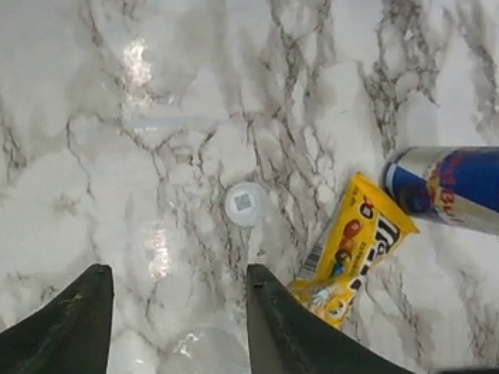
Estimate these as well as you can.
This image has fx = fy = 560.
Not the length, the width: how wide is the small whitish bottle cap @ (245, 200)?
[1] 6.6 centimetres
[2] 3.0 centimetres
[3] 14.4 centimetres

2

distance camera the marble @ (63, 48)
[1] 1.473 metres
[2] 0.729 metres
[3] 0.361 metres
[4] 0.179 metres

3

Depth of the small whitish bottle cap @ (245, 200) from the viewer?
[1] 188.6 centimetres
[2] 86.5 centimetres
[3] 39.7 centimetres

3

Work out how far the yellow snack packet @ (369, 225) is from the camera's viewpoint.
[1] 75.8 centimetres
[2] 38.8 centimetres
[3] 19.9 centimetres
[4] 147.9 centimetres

2

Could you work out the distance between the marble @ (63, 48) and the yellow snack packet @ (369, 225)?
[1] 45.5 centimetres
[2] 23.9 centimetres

2

